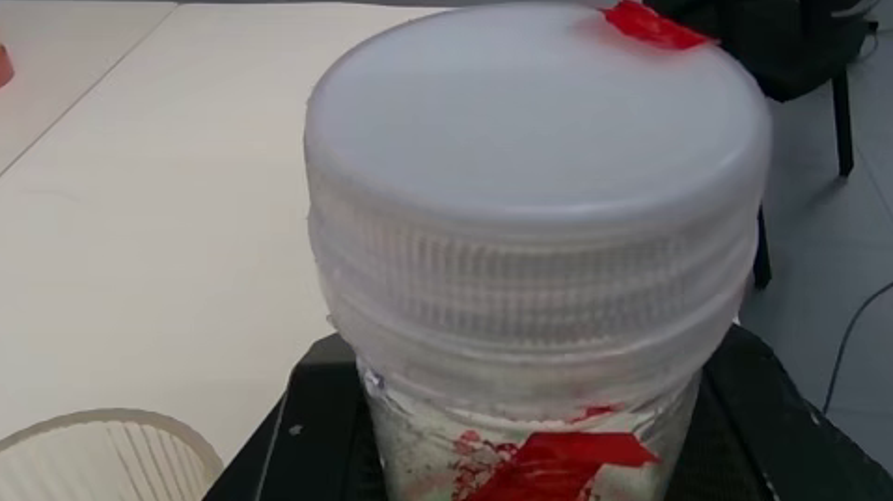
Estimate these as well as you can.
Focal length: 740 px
For my lab report, what is the width of the white cap seen at [591, 282]?
1.4 inches.

